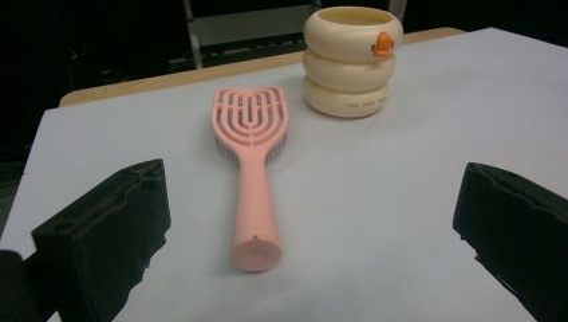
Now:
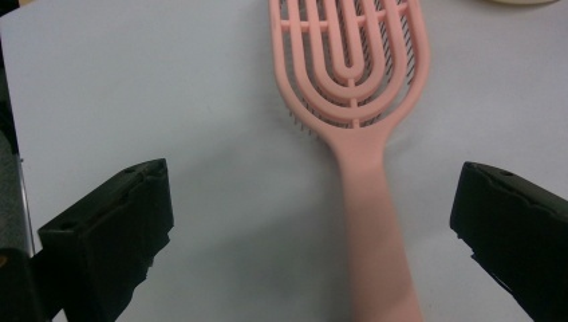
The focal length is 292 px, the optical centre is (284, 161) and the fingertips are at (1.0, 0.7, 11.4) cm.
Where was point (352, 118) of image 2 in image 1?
[249, 141]
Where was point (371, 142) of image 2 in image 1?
[258, 152]
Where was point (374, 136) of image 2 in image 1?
[260, 149]
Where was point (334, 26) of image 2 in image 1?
[245, 108]
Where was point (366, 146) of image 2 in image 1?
[255, 153]
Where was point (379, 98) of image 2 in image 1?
[264, 134]
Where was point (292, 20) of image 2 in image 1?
[224, 104]
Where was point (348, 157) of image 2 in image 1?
[245, 157]
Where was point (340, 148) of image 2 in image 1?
[242, 154]
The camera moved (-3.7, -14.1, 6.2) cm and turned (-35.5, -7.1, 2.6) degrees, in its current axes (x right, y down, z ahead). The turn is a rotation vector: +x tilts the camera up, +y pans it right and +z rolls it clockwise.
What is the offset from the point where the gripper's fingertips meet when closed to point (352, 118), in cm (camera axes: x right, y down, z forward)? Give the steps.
Same point in image 1: (249, 141)
Lens distortion: small
Without the rotation = (249, 141) rotated by (35.5, 7.1, -2.6) degrees = (276, -76)
Parallax in y = -76 − 118 = -194 px
Pixels from centre = -76 − 161 = -237 px
Depth = (focal length × move down − pixels from centre × move ahead) / parallax = (292 × (-14.1) − (-237) × 6.2) / (-194) = (-4117.2 − (-1469.4)) / (-194) = -2647.8 / (-194) = 13.6 cm
Right of the camera = (x − centre x) × depth / focal length = (352 − 284) × 13.6 / 292 = 3.2 cm
Down from the camera = (y − centre y) × depth / focal length = (118 − 161) × 13.6 / 292 = -2.0 cm
From the fingertips = (right, down, depth) − fingertips = (3.2, -2.0, 13.6) − (1.0, 0.7, 11.4) = (2.2, -2.7, 2.2) cm
Would closing now pinch that exact spot? no
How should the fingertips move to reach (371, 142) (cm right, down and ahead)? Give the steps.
Same point in image 1: (258, 152)
Lens distortion: small
Without the rotation = (258, 152) rotated by (35.5, 7.1, -2.6) degrees = (288, -60)
Parallax in y = -60 − 142 = -202 px
Pixels from centre = -60 − 161 = -221 px
Depth = (focal length × move down − pixels from centre × move ahead) / parallax = (292 × (-14.1) − (-221) × 6.2) / (-202) = (-4117.2 − (-1370.2)) / (-202) = -2747 / (-202) = 13.6 cm
Right of the camera = (x − centre x) × depth / focal length = (371 − 284) × 13.6 / 292 = 4.1 cm
Down from the camera = (y − centre y) × depth / focal length = (142 − 161) × 13.6 / 292 = -0.9 cm
From the fingertips = (right, down, depth) − fingertips = (4.1, -0.9, 13.6) − (1.0, 0.7, 11.4) = (3.1, -1.6, 2.2) cm
Would closing now pinch that exact spot? no
